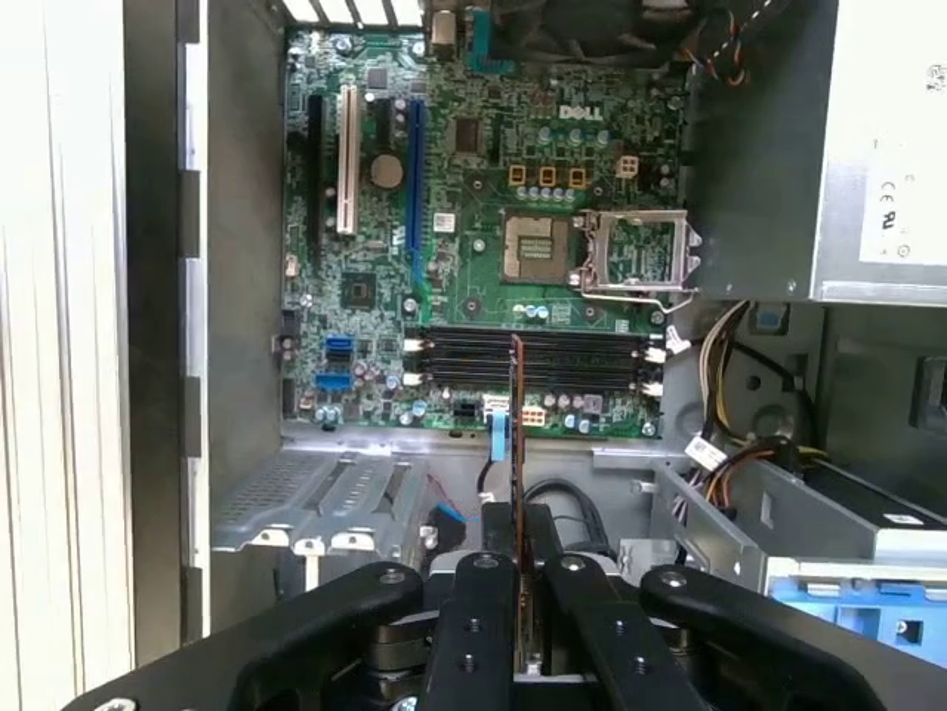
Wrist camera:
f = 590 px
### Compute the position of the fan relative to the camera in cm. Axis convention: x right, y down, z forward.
7.0, -15.4, 27.1

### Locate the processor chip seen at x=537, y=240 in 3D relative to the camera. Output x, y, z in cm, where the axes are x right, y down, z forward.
3.9, -7.6, 36.6

